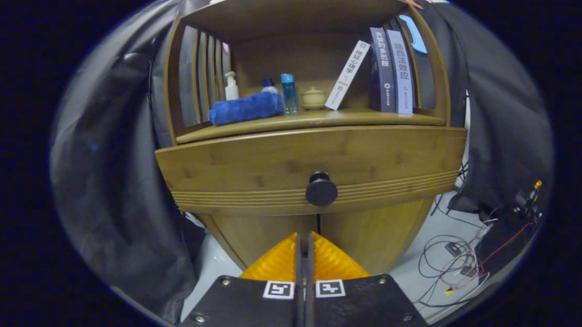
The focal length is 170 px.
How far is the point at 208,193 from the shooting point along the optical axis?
0.850ft

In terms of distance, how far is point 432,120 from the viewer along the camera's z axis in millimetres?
226

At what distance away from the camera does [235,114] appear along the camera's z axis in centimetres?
34.4

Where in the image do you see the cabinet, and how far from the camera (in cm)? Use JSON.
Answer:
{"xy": [310, 168], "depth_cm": 22.3}

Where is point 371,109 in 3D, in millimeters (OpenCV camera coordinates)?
(225, -182, 434)

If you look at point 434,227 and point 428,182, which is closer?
point 428,182

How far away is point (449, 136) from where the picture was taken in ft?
0.596

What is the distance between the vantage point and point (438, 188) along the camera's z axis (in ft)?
0.720

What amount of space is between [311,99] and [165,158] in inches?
16.08

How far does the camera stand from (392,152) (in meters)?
0.210

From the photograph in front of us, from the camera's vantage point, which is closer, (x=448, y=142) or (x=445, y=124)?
(x=448, y=142)

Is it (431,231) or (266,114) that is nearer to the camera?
(266,114)

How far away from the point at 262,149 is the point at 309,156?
61mm

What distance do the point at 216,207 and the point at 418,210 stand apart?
407 millimetres

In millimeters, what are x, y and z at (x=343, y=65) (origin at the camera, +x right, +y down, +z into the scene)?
(174, -397, 492)

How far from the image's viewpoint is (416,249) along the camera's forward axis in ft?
1.858

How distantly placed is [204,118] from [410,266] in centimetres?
100.4

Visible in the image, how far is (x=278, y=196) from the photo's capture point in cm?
24.4
